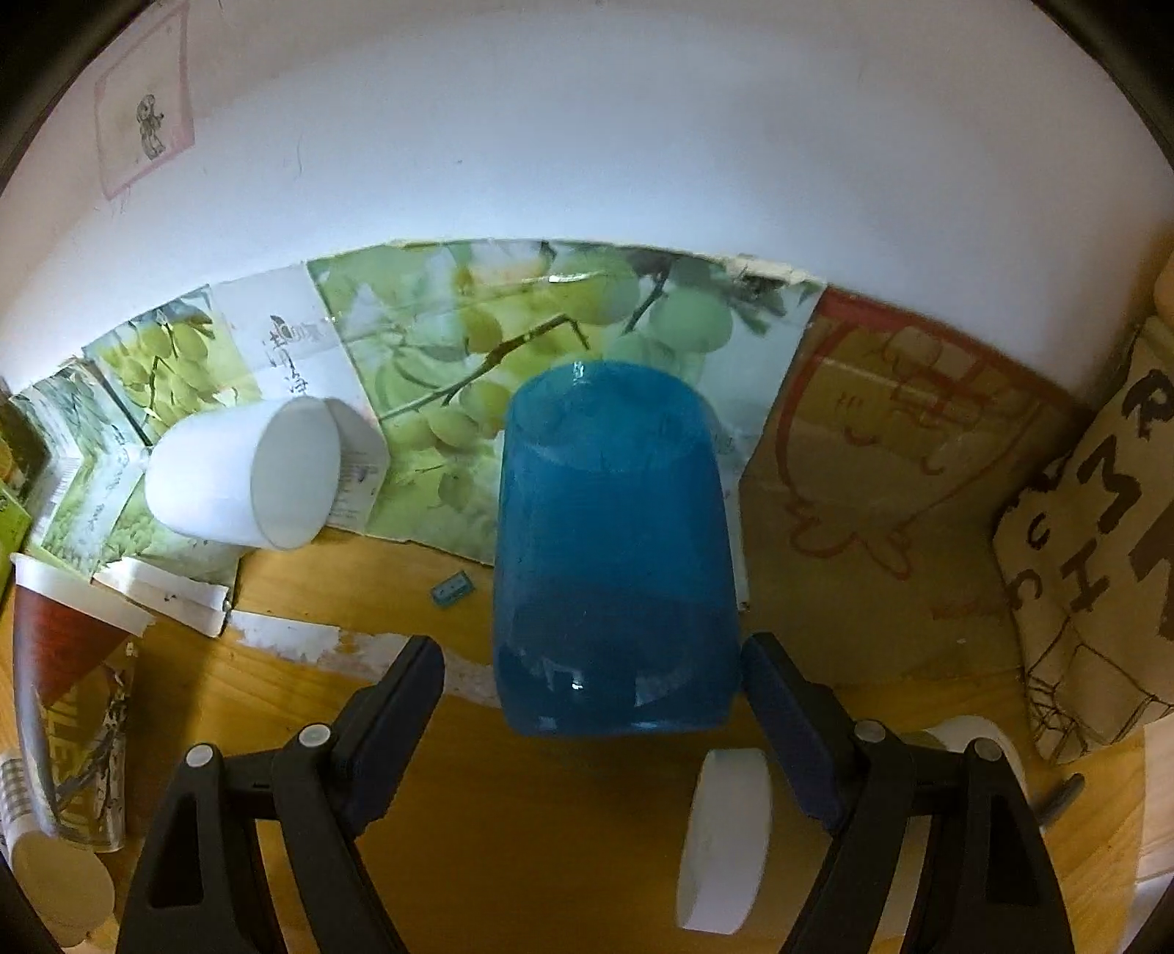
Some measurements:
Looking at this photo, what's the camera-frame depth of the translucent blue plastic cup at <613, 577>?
11.0 centimeters
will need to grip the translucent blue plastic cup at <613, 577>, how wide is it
6.4 centimeters
